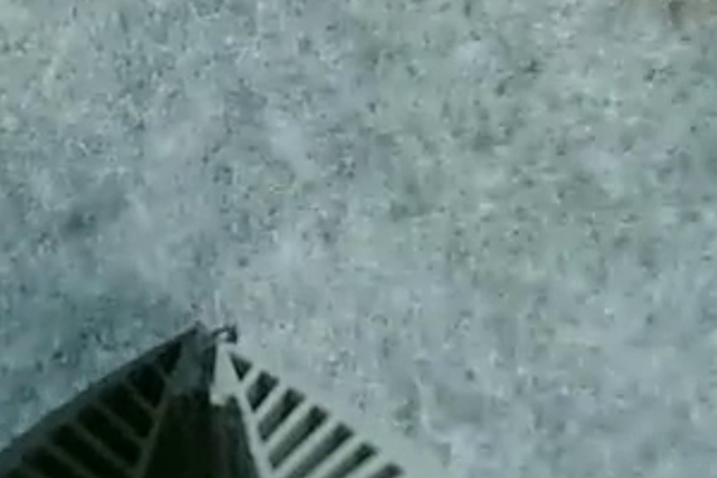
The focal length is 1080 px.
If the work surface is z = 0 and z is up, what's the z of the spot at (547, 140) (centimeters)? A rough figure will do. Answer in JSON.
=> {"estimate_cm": 0}
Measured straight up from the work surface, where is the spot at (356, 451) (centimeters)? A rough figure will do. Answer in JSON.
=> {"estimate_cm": 4}
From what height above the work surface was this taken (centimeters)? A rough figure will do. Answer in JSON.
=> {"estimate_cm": 14}
